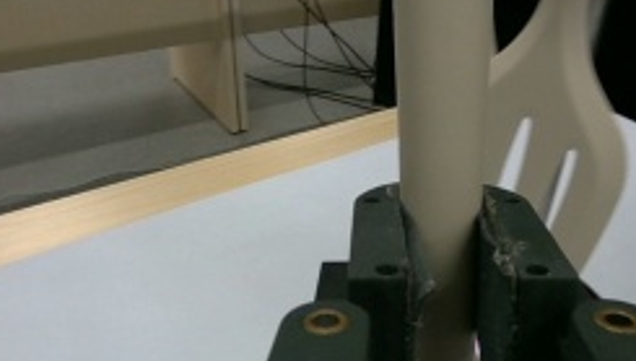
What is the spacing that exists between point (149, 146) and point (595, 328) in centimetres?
183.5

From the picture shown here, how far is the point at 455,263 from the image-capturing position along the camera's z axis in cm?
8.1

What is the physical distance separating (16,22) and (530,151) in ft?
4.926

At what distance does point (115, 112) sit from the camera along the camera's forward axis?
6.523 feet

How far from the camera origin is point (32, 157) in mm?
1746

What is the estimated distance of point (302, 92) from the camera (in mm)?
2117

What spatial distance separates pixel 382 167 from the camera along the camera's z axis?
0.484m

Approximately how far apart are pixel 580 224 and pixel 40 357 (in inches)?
11.04

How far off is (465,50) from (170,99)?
210.4cm

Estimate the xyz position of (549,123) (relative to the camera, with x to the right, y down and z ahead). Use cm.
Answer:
(8.1, -2.0, 19.0)

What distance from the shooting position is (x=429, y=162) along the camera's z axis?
0.247 ft

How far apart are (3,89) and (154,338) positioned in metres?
2.072

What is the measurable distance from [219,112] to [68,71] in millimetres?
710

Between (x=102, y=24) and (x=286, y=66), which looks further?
(x=286, y=66)

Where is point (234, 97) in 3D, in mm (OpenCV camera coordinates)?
(-251, -258, 1815)

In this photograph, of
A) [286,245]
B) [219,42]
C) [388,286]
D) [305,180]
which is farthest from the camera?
[219,42]

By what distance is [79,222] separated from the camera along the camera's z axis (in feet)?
1.446

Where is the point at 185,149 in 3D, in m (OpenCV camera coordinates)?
(-0.395, -0.094, 1.790)

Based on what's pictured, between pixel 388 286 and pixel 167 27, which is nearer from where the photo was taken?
pixel 388 286

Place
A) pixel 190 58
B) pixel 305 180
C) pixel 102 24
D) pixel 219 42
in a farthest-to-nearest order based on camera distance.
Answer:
pixel 190 58 > pixel 219 42 > pixel 102 24 > pixel 305 180

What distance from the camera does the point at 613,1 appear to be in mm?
1165

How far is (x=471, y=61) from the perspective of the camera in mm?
73

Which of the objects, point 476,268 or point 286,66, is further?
point 286,66
